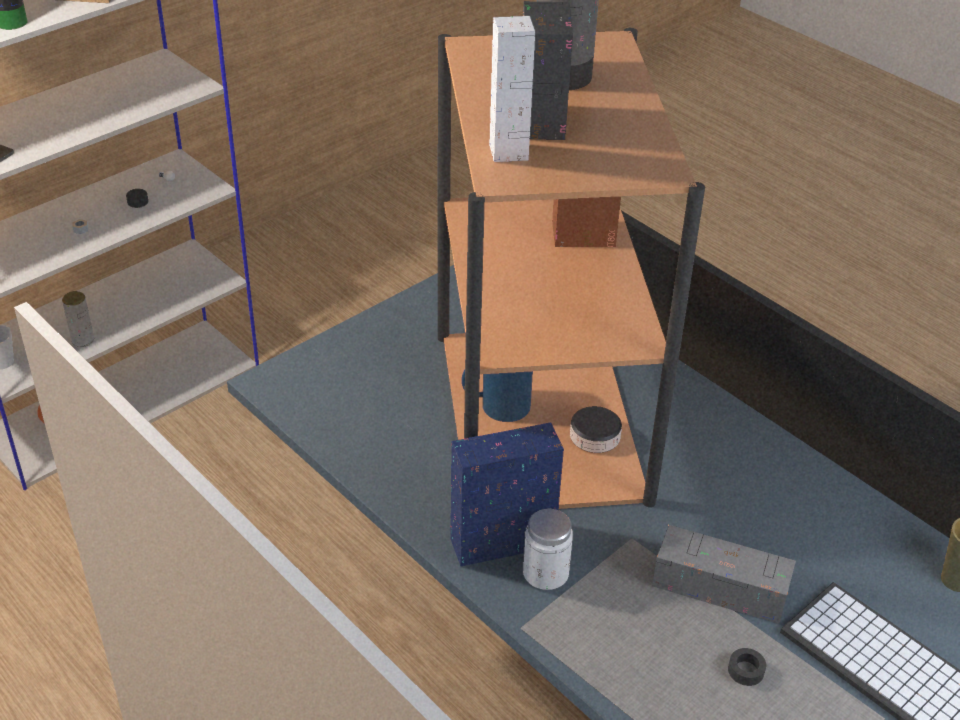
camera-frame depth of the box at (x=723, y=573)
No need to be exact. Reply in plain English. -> The box at (x=723, y=573) is at a depth of 2.0m.
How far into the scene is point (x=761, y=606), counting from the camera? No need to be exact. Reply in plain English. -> Looking through the camera, point (x=761, y=606) is about 2.0m away.
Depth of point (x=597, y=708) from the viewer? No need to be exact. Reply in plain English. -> Measured from the camera, point (x=597, y=708) is 1.9m away.
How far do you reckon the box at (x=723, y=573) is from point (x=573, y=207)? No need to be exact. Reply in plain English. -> A string stretched from the box at (x=723, y=573) to point (x=573, y=207) would measure 0.6m.
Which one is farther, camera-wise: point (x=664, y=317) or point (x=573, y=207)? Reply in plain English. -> Of point (x=664, y=317) and point (x=573, y=207), the one sitting further away is point (x=664, y=317).
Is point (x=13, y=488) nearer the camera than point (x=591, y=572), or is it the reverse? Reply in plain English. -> The nearer to the camera, of point (x=13, y=488) and point (x=591, y=572), is point (x=591, y=572).
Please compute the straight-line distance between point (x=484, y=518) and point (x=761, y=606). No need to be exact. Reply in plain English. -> The distance of point (x=484, y=518) from point (x=761, y=606) is about 0.4m.
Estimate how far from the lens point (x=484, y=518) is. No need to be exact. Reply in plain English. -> The depth of point (x=484, y=518) is 2.0m.
